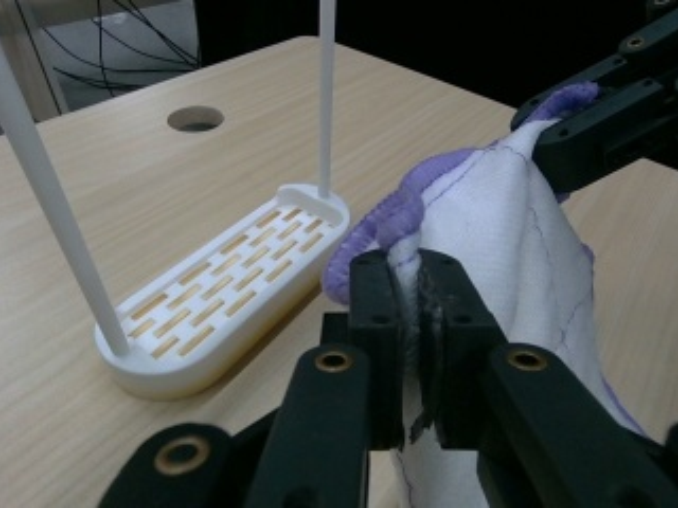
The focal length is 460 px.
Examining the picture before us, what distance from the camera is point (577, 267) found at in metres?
0.131

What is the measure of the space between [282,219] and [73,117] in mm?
239

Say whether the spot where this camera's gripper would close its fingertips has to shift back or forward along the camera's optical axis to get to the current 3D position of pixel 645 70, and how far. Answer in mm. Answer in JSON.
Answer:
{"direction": "forward", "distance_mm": 30}

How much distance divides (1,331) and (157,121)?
228 mm

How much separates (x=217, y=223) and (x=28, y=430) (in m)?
0.157

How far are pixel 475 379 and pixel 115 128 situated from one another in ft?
1.342

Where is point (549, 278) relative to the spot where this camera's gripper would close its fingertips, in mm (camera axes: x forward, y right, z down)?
(6, 39, 0)

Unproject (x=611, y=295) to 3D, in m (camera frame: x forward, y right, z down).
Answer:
(0.291, 0.179, 0.027)

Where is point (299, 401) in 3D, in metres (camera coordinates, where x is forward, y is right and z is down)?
(0.061, -0.005, 0.019)

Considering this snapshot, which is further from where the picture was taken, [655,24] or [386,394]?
[655,24]

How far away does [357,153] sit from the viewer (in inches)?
15.55

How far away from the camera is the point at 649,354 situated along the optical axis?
259mm

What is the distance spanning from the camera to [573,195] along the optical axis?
1.211 ft

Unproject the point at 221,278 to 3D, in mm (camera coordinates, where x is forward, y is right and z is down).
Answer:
(265, -67, 14)

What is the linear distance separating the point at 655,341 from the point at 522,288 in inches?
8.54

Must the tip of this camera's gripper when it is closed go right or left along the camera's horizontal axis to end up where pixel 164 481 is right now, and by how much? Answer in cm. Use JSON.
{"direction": "left", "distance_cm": 3.6}

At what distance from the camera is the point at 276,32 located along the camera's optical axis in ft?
4.284

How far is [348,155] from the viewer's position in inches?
15.44

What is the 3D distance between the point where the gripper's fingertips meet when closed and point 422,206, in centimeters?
1.9

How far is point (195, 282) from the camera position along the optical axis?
26.2 cm

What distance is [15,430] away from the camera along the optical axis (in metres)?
0.209

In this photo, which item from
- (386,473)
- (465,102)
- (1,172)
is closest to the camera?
(386,473)

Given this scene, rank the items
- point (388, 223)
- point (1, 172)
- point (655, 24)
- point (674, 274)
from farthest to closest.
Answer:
point (1, 172) → point (674, 274) → point (655, 24) → point (388, 223)

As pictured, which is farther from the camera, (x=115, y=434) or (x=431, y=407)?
(x=115, y=434)

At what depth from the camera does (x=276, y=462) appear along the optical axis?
51 mm

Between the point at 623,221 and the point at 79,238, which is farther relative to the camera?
the point at 623,221

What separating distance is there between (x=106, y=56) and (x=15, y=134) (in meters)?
1.945
